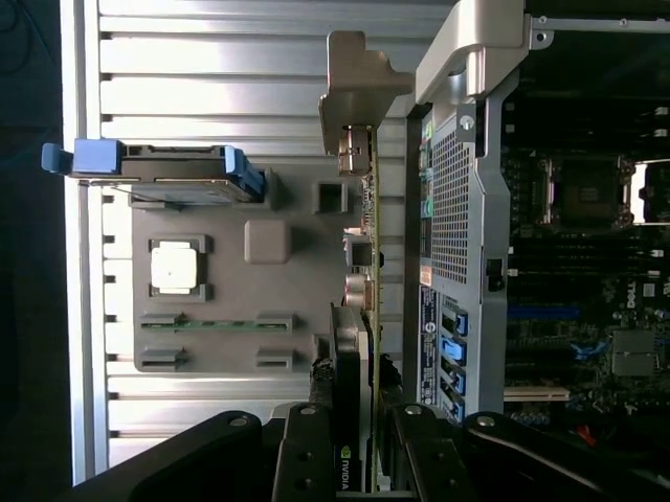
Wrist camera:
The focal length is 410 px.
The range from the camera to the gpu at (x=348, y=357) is 13.3 centimetres.
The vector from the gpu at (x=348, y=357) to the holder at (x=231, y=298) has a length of 29.5 centimetres.
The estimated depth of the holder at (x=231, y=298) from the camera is 40.8 centimetres.
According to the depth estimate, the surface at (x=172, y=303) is 40.4 centimetres from the camera.
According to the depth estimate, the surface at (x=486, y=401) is 25.3 centimetres from the camera.
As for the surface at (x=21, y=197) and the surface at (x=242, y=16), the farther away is the surface at (x=21, y=197).
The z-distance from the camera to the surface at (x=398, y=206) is 41.5 centimetres.
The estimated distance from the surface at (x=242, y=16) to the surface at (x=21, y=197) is 118.9 centimetres.
